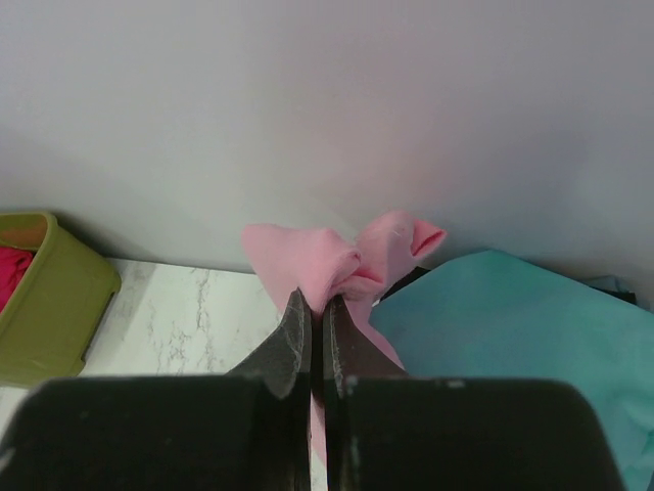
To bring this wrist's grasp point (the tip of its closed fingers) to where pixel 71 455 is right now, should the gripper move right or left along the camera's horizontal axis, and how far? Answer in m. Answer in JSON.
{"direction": "left", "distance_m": 0.018}

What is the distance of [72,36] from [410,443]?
37.0 cm

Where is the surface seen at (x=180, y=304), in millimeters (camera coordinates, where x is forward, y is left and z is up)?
(662, 241, -96)

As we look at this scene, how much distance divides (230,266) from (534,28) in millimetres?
538

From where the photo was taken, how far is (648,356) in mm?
284

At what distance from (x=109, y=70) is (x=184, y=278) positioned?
0.427 meters

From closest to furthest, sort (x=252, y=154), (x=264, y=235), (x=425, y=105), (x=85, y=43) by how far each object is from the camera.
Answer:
(x=264, y=235), (x=425, y=105), (x=85, y=43), (x=252, y=154)

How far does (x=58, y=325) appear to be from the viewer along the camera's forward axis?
0.613m

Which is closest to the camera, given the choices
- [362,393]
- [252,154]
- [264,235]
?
[362,393]

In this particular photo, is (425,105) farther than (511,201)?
No

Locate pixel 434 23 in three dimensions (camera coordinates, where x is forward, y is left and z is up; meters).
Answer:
(0.213, -0.059, 0.120)

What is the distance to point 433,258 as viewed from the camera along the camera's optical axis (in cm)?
43.6

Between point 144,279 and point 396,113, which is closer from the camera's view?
point 396,113

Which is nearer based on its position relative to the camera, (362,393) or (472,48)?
(362,393)

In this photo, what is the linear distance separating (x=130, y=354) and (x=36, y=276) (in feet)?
0.598

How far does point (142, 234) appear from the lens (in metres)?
0.639

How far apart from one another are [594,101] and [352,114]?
0.149 meters

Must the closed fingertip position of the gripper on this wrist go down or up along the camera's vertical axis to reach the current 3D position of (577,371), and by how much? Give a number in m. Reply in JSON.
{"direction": "down", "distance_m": 0.071}

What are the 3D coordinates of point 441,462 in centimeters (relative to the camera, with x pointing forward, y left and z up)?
(3.0, -0.9, -1.6)

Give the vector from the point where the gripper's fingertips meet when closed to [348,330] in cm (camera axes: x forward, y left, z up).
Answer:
(-4.4, -0.8, -0.1)

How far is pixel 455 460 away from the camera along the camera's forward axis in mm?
30

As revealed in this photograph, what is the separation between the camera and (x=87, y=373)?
659 millimetres

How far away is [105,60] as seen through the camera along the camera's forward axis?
0.307 meters

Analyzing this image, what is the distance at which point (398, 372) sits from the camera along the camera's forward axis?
7.3 cm

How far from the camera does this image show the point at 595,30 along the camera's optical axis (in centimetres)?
19.4

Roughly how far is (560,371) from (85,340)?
68.7 centimetres

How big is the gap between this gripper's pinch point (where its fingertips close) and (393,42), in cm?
16.6
